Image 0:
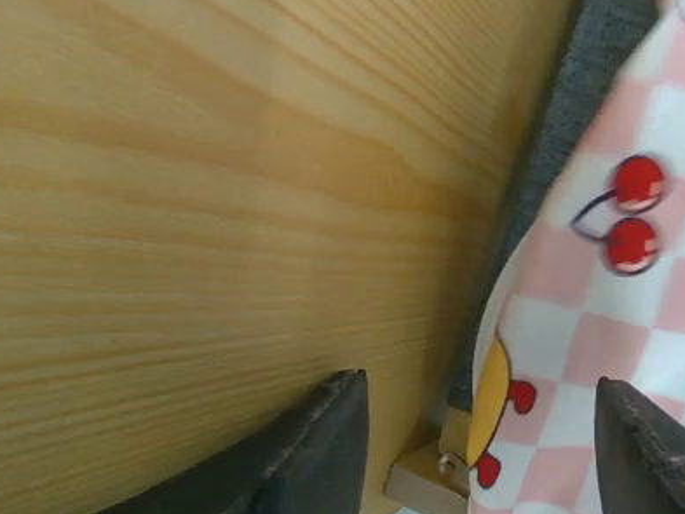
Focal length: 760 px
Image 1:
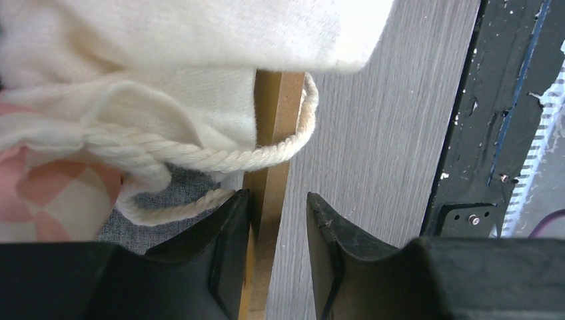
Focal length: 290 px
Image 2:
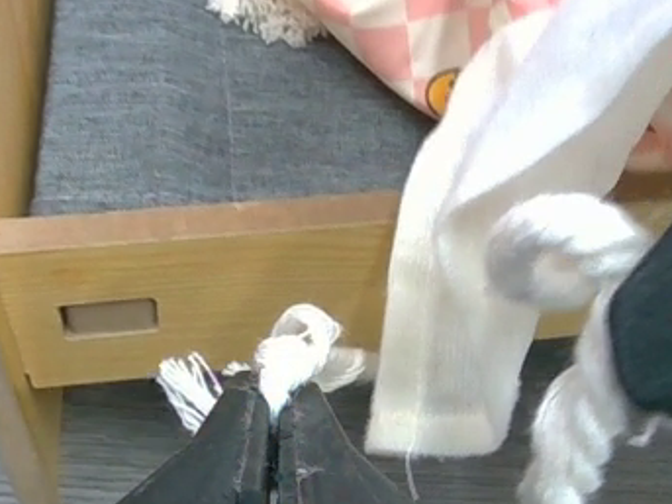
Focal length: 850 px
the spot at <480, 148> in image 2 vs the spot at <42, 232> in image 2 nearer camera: The spot at <480, 148> in image 2.
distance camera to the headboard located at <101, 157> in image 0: 7.7 centimeters.
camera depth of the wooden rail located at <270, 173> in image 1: 12.2 centimeters.
